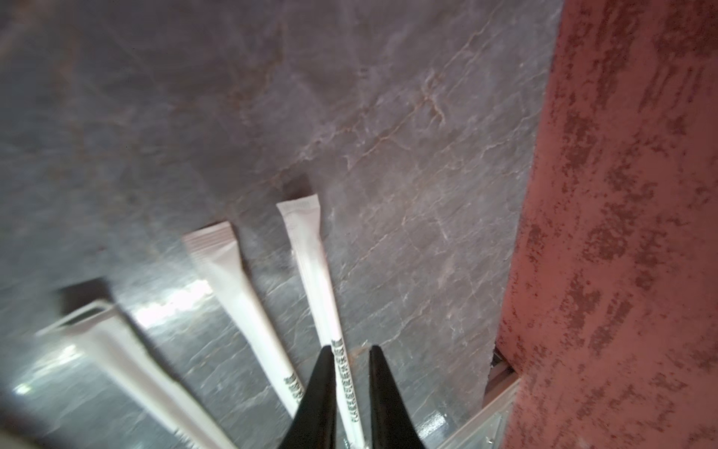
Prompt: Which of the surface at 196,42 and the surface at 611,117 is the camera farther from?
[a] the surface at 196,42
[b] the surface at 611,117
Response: b

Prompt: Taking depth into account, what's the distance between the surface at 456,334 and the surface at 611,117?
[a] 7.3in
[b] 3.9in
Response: a

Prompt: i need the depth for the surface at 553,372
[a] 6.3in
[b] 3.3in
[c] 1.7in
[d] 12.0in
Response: d

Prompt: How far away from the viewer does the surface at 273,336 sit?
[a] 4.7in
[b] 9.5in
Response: a

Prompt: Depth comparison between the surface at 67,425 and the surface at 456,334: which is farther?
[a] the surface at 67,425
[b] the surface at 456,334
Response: b

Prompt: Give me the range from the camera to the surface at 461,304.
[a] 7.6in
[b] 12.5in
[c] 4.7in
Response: a

